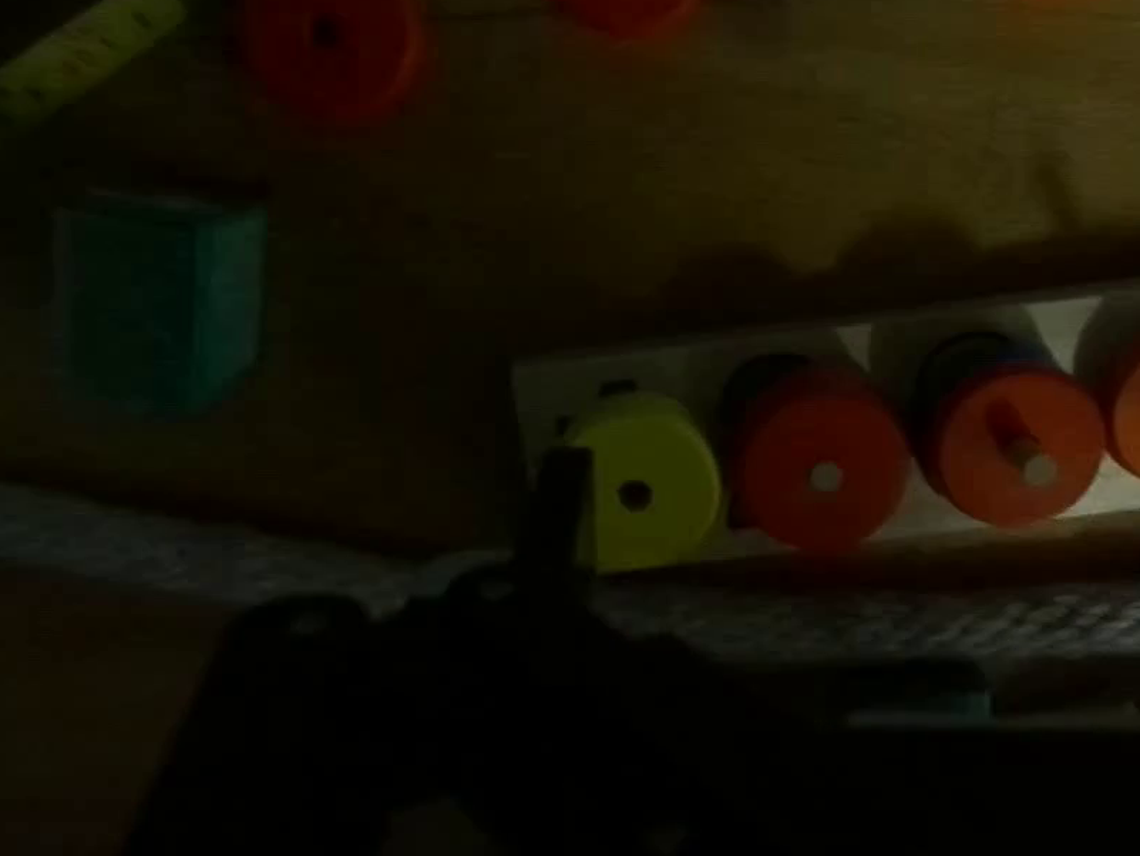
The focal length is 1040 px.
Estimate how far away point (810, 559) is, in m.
0.262
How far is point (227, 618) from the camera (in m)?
0.265
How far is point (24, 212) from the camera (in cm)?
23.8
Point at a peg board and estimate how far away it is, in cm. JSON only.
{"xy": [1085, 319], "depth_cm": 23.6}
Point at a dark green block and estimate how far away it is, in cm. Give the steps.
Pixel: (161, 255)
Edges: (152, 415), (161, 197)
Apparent span = √((161 − 152)² + (415 − 197)²) = 218 px
Actual span ≈ 4.3 cm
Depth = focal length × actual span ÷ apparent span = 1040 × 4.3 ÷ 218 = 20.5 cm
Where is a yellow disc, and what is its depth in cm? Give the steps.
Pixel: (655, 497)
Edges: (632, 393), (660, 564)
Apparent span = √((660 − 632)² + (564 − 393)²) = 173 px
Actual span ≈ 3.8 cm
Depth = focal length × actual span ÷ apparent span = 1040 × 3.8 ÷ 173 = 22.8 cm
